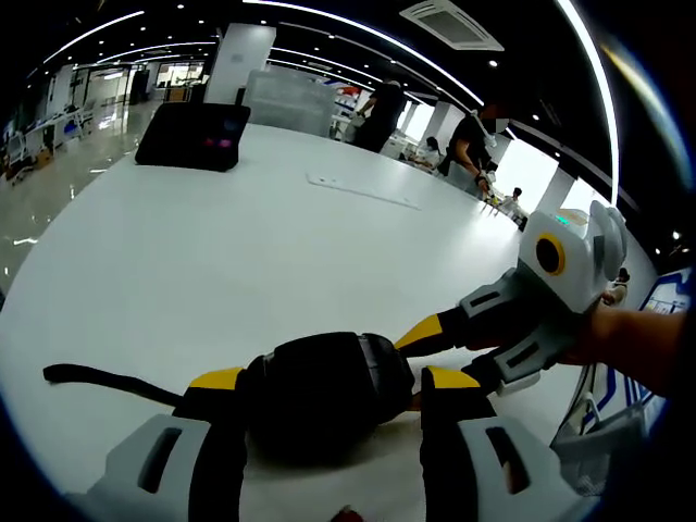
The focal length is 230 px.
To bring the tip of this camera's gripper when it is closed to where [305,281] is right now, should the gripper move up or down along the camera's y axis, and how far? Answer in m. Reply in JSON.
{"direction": "up", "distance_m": 0.040}

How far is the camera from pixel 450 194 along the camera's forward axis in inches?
38.79

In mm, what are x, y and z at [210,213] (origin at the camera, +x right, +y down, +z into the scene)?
(-176, -67, 269)

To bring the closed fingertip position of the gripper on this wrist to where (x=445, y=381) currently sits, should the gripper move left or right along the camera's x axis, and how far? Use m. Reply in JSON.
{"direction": "right", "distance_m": 0.043}

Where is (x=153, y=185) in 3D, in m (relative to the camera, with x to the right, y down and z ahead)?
(-0.312, -0.130, 0.271)

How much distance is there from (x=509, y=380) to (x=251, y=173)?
0.48 meters

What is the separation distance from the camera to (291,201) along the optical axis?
36.2 centimetres

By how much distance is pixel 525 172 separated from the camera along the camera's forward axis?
3995 mm

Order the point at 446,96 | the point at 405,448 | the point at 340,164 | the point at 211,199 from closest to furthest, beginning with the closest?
the point at 405,448 → the point at 211,199 → the point at 340,164 → the point at 446,96

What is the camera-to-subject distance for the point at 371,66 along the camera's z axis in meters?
4.47

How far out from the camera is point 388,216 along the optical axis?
450 mm

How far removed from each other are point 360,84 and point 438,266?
7140 mm

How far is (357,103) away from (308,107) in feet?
19.82

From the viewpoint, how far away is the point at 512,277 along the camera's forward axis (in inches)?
5.82

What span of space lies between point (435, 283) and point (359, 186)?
315 millimetres

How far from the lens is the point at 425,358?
21.1 centimetres

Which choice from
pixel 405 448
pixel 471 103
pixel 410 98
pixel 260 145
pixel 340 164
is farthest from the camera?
pixel 410 98

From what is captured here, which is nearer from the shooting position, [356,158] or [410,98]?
[356,158]

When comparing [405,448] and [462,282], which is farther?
[462,282]

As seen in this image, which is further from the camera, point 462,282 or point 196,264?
point 462,282

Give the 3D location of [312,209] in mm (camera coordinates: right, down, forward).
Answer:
(-47, -87, 364)

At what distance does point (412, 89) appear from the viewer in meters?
5.22

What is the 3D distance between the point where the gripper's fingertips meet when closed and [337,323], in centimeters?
9.7

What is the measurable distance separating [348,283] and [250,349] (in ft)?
0.44

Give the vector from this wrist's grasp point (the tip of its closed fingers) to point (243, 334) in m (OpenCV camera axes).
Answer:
(-0.084, -0.001, 0.054)

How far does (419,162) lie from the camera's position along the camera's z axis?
3.21 meters

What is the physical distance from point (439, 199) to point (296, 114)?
74.5 cm
